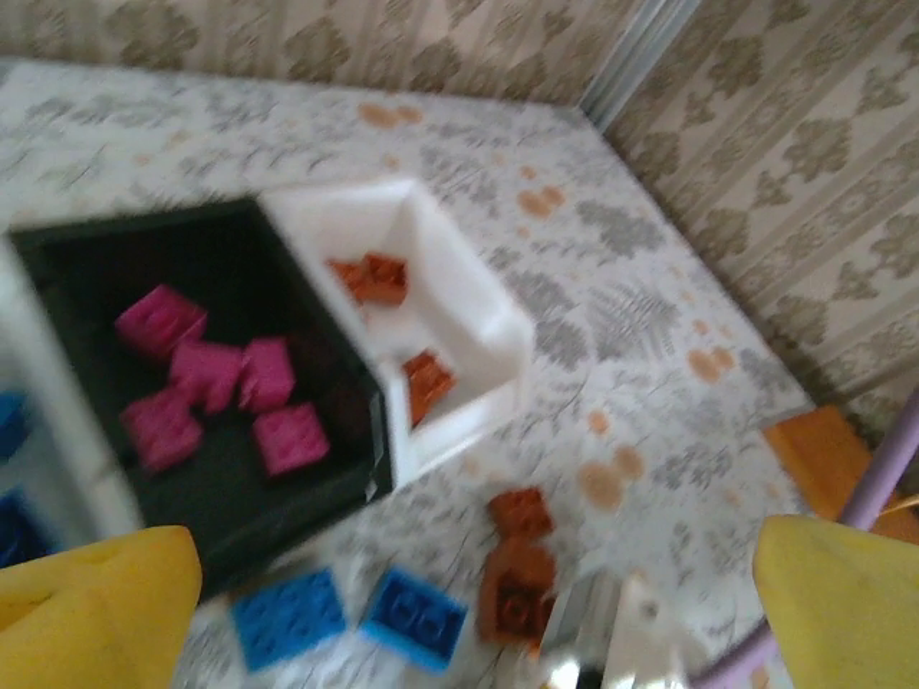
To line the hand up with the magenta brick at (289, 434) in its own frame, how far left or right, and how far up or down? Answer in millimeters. Left: 99 mm, then down: 107 mm
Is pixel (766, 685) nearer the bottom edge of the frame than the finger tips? Yep
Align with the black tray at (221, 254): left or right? Left
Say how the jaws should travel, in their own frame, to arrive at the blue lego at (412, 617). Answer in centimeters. Left: 2.9 cm, then down: 17.6 cm, then forward: 12.5 cm
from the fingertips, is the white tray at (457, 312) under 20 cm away Nope
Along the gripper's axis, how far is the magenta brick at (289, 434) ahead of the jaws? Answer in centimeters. 18.6 cm
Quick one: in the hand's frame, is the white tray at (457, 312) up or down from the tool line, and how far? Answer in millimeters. Down: 81 mm
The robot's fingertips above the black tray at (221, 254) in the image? Nope
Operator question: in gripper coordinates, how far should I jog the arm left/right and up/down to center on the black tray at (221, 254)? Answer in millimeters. Left: 145 mm, then down: 23 mm
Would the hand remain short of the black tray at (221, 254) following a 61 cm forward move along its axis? Nope
